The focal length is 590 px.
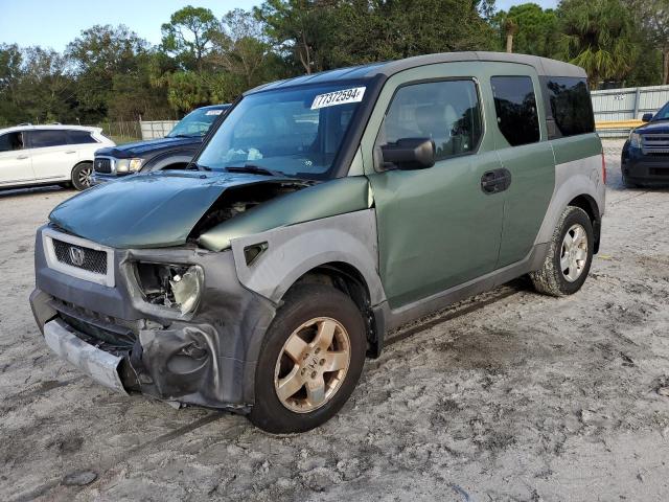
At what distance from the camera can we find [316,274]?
3.21m

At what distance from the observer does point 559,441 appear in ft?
9.78

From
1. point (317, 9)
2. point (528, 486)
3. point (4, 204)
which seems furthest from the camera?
point (317, 9)

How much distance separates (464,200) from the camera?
3.81 metres

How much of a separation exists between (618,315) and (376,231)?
2.48 m

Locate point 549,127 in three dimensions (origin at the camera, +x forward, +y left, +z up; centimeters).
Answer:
(462, -168, 97)

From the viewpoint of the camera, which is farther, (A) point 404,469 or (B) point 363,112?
(B) point 363,112

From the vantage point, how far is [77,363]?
3014mm

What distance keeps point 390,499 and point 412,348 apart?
5.35 ft

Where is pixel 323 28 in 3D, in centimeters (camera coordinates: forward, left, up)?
(5353, 99, 2009)

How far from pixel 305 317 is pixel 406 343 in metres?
1.50

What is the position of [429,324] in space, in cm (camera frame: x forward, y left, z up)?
(457, -73, -57)

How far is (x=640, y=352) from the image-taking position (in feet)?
13.0

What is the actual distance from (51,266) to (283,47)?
5691 centimetres

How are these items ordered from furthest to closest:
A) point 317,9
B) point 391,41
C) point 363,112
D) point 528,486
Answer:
point 317,9 → point 391,41 → point 363,112 → point 528,486

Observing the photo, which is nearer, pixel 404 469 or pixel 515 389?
pixel 404 469

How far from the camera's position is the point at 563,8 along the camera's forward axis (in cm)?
3900

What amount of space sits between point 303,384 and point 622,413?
1.74m

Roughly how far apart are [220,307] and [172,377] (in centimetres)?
39

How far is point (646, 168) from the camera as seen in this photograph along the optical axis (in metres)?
9.98

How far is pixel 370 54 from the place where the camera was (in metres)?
41.0

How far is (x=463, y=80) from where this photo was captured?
401cm

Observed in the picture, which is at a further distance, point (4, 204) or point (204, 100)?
point (204, 100)
